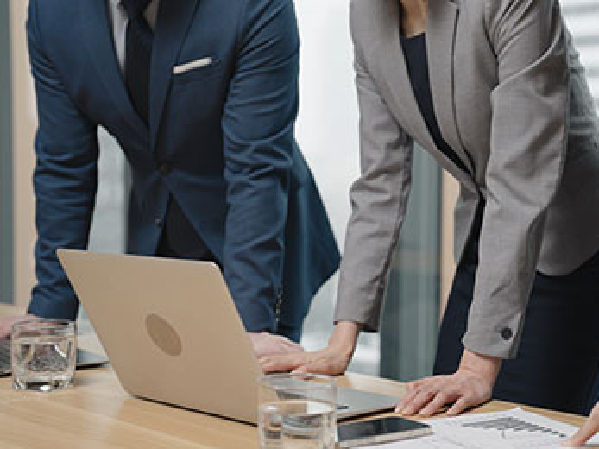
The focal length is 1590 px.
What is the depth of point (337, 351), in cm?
200.1
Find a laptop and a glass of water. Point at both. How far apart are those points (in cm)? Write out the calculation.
Laptop: at (178, 335), depth ≈ 171.7 cm
Glass of water: at (44, 354), depth ≈ 187.6 cm
Offset across the image ≈ 18.6 cm
Depth offset = 187.6 - 171.7 = 15.9 cm
Distance = sqrt(offset across the image^2 + depth offset^2) = sqrt(18.6^2 + 15.9^2) = 24.5 cm
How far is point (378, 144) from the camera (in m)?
2.118
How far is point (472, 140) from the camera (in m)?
2.067
